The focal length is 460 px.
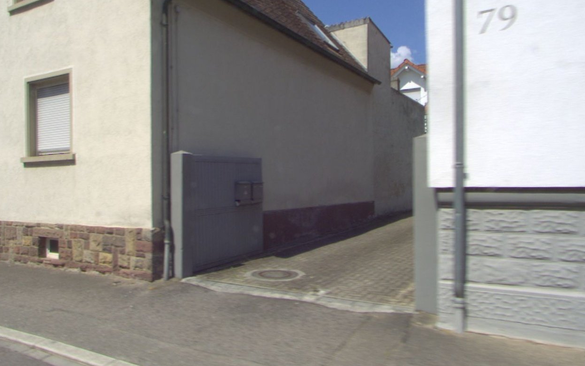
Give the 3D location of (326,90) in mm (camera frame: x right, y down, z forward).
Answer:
(881, -2353, 12454)

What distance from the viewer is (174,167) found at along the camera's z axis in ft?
22.6

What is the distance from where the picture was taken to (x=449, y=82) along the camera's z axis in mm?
4775

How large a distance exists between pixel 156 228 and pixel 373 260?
13.1ft

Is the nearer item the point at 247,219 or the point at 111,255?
the point at 111,255

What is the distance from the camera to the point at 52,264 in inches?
307

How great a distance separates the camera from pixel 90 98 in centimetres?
737

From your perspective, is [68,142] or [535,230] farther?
[68,142]

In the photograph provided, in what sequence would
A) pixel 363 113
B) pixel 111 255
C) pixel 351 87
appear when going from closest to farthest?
pixel 111 255, pixel 351 87, pixel 363 113

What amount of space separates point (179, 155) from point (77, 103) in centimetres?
222

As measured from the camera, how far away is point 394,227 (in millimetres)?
13944

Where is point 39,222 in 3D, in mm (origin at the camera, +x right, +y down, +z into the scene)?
(-4629, 693, 8000)

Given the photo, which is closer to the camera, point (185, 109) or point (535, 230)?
point (535, 230)

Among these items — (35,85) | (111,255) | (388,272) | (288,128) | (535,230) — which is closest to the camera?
(535,230)

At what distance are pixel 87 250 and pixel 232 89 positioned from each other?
379 cm

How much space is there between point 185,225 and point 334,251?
3.82 metres

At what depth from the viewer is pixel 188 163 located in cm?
691

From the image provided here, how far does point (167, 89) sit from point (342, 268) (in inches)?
156

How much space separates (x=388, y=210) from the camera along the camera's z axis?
56.9ft

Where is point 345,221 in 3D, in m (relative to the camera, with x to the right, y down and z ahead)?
(1.46, 1.04, 13.40)

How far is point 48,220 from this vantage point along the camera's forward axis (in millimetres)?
7867

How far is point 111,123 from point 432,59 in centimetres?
487

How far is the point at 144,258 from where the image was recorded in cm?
674
